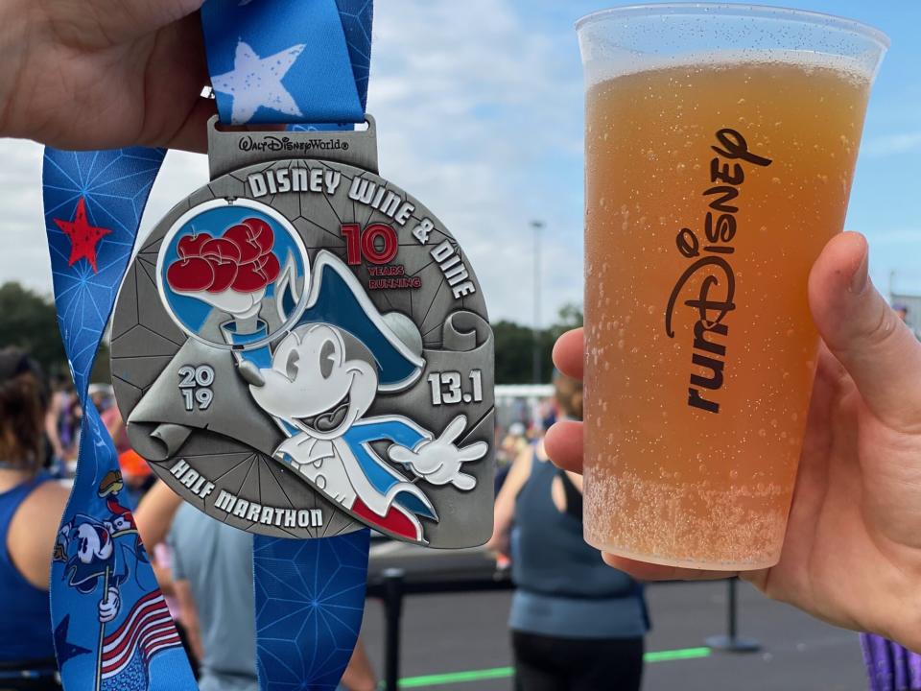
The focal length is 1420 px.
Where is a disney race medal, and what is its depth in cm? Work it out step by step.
Pixel: (310, 350)
Edges: (212, 123), (434, 546)
Size in pixels = √((434 - 212)² + (546 - 123)²) = 478 px
Actual size ≈ 11.0 cm
Distance = focal length × actual size / size in pixels = 1420 × 11.0 / 478 = 32.7 cm
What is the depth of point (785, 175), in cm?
34.1
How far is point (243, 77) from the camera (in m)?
0.338
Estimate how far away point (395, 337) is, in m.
0.326
